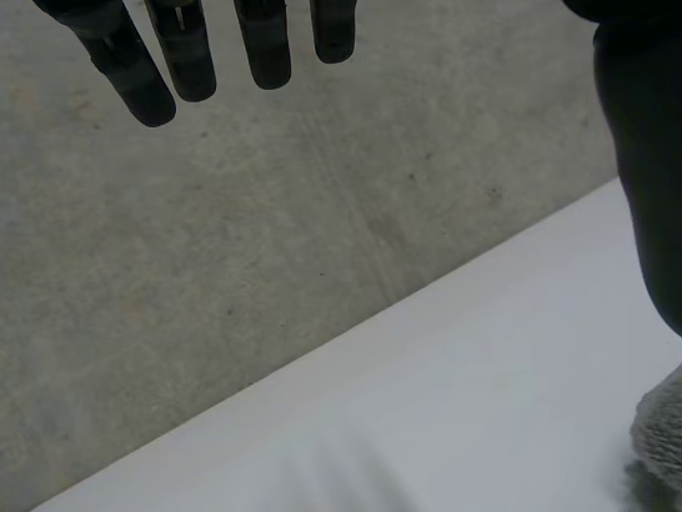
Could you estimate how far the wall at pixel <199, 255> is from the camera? 24.8 inches
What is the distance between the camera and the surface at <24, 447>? 23.4 inches
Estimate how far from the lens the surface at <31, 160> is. 22.6 inches
